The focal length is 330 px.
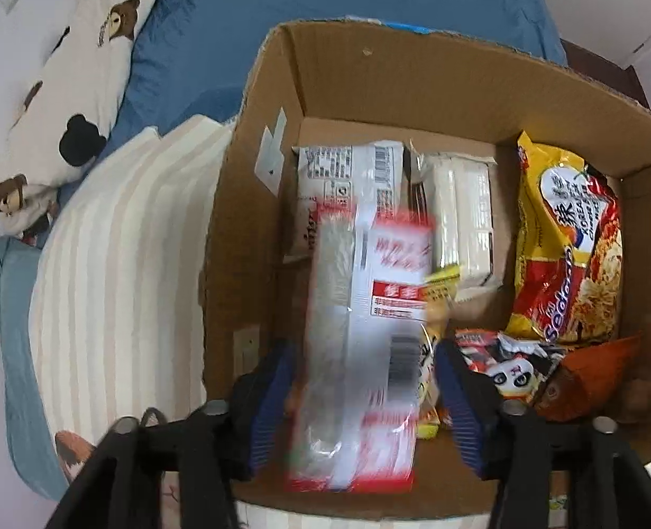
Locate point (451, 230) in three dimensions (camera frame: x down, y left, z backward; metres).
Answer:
(-0.022, -0.082, -0.200)

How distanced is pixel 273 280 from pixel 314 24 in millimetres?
159

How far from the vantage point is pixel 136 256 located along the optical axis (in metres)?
0.229

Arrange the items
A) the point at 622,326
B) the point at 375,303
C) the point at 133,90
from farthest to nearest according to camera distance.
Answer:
the point at 133,90
the point at 622,326
the point at 375,303

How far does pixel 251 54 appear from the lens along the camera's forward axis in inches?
24.19

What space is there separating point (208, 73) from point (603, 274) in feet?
2.570

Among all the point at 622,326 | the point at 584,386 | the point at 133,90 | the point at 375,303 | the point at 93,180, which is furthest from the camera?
the point at 133,90

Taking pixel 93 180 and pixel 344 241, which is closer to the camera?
pixel 344 241

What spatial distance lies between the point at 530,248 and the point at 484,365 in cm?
9.1

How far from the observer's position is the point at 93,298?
23.3 cm

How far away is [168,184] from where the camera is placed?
0.767 feet

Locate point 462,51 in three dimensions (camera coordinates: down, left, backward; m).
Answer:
(-0.119, -0.073, -0.140)

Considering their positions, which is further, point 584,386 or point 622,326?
point 622,326

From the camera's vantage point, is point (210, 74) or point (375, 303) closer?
point (375, 303)

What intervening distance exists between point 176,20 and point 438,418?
1008mm

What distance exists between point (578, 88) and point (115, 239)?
0.359 metres

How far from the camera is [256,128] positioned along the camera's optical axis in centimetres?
15.8

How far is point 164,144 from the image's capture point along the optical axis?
278mm

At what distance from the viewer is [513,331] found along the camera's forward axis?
7.50 inches

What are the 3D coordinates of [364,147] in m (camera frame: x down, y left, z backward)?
(-0.080, -0.026, -0.213)

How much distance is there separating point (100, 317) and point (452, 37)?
325 millimetres

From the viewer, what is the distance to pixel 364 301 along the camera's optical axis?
0.347ft

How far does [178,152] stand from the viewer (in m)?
0.263
